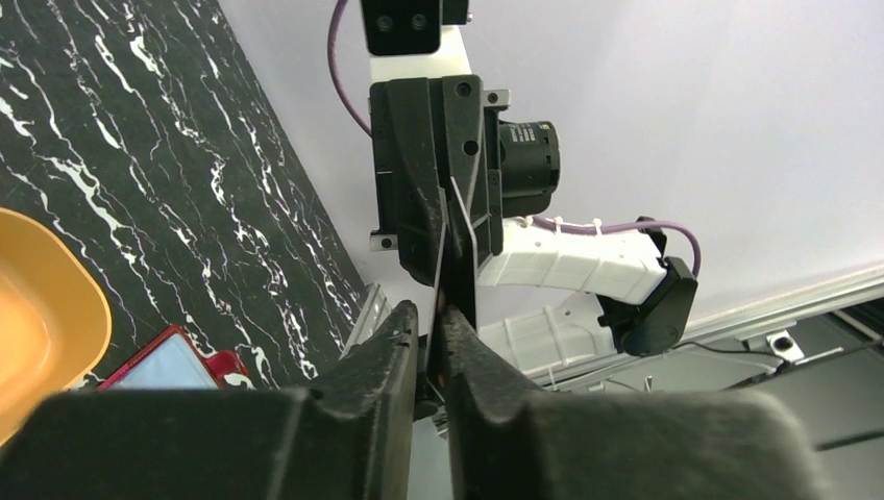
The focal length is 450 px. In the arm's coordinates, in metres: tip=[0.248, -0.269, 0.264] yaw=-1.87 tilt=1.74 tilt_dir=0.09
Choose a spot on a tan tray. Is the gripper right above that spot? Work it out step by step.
Tan tray: at (53, 302)
Going straight down, the gripper lands: left of the image
Error right in the image ≈ -0.034 m (as if seen from straight overhead; perspective puts the point's pixel right of the landing spot)
Error up in the image ≈ 0.100 m
Image right, in the arm's axes = (cos(yaw), sin(yaw)) = (cos(-1.87), sin(-1.87)) = (-0.295, -0.956)
Image up, in the arm's axes = (-sin(yaw), cos(yaw)) = (0.956, -0.295)
Move = error right × image right + error up × image up = -0.034 × (-0.295, -0.956) + 0.100 × (0.956, -0.295) = (0.106, 0.003) m
New position = tip + move = (0.248, -0.269) + (0.106, 0.003) = (0.354, -0.266) m
Length of the move = √(0.106² + 0.003²) = 0.106 m
Lined up (within 0.02 m)? 0.106 ≥ 0.02, so no
